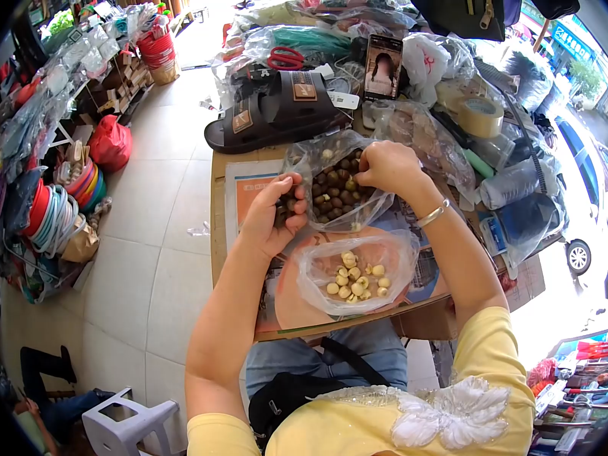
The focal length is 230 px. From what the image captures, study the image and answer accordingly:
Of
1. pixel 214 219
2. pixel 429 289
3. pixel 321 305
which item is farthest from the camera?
pixel 214 219

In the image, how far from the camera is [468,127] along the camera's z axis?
1.212 ft

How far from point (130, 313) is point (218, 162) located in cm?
113.2

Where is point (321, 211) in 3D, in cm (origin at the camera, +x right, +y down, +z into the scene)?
(2.7, -2.5, 35.6)

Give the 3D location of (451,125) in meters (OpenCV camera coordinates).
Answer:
(0.321, -0.224, 0.400)

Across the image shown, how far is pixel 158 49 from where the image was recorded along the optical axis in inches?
51.92

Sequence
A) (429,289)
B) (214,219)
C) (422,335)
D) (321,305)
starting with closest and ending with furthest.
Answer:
1. (321,305)
2. (429,289)
3. (214,219)
4. (422,335)

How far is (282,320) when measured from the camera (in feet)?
1.013

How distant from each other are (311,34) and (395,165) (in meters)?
0.415

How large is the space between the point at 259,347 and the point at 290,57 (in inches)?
26.16

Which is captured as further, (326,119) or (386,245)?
(326,119)

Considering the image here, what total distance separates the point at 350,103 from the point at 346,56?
24.4cm

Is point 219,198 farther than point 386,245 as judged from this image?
Yes

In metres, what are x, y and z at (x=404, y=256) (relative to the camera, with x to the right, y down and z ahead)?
(0.136, 0.039, 0.294)

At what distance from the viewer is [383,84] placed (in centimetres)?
40.0

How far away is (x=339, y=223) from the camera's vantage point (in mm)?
343

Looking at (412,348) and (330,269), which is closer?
(330,269)

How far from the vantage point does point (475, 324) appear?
0.218m

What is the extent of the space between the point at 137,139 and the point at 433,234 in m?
1.958

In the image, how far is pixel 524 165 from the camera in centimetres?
33.2

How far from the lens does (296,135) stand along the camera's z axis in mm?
395

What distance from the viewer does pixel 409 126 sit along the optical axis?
376mm

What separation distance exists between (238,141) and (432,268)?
1.321 ft
